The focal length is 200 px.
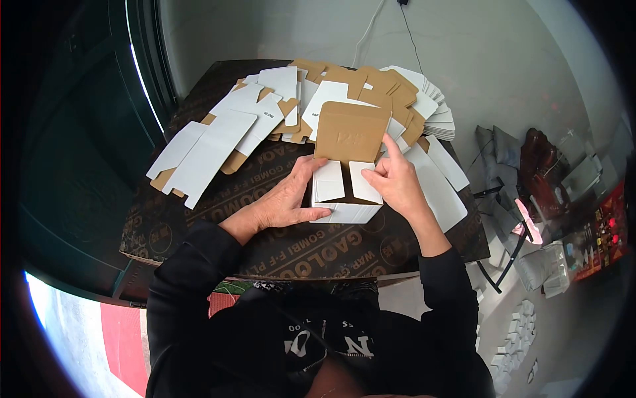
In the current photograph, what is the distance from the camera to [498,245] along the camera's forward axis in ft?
4.490

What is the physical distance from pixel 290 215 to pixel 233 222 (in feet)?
0.301

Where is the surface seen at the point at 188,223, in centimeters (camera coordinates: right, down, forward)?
(-26.4, 4.1, 31.5)

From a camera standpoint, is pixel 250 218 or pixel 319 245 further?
pixel 319 245

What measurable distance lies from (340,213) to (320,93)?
31.1 cm

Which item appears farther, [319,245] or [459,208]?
[459,208]

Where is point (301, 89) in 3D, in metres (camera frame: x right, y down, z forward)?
(-0.077, -0.306, 0.492)

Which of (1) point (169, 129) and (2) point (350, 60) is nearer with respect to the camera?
(1) point (169, 129)

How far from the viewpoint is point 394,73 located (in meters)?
0.463

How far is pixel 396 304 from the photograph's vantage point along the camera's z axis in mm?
954

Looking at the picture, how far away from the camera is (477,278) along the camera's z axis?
118.4 centimetres

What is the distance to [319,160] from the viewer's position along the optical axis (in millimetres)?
331

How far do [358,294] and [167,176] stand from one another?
619 mm

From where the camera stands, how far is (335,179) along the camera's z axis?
0.340 metres

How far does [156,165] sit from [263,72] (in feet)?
1.277

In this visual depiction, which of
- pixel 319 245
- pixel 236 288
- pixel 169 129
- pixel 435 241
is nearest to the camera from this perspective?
pixel 435 241

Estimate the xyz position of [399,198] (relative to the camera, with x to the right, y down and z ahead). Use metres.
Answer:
(0.104, -0.005, 0.289)

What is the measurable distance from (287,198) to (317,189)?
5.0 cm

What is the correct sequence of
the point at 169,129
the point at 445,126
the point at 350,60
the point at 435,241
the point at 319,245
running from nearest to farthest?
the point at 435,241, the point at 319,245, the point at 169,129, the point at 445,126, the point at 350,60

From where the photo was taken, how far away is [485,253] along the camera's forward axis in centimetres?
41.2

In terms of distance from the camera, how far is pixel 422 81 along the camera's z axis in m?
0.471

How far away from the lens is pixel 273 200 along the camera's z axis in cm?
30.9

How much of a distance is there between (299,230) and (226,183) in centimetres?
17.9
